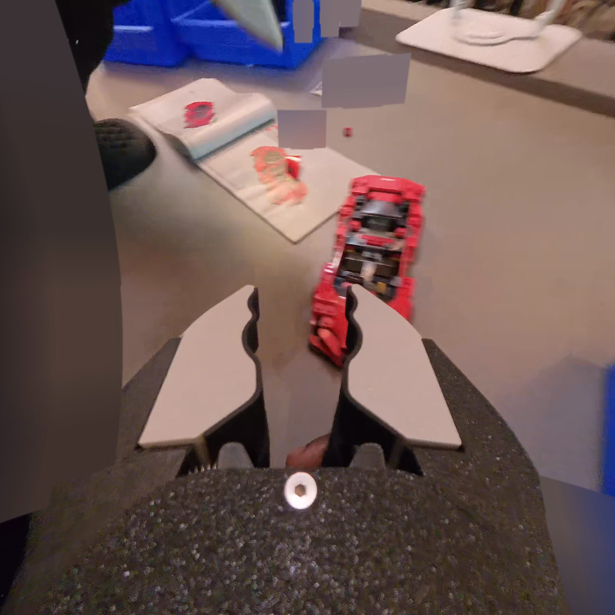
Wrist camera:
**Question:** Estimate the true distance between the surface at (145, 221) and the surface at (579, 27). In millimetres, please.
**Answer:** That's roughly 3183 mm.

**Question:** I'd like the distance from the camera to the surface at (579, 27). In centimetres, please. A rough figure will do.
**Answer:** Approximately 186 cm.

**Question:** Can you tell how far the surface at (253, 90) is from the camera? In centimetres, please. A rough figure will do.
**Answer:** The surface at (253, 90) sits about 40 cm away.

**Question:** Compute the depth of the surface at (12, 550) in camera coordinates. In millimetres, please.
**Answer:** The depth is 165 mm.

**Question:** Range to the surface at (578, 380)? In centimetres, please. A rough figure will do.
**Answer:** The camera is 18 cm from the surface at (578, 380).

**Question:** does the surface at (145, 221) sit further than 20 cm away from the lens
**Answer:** Yes.

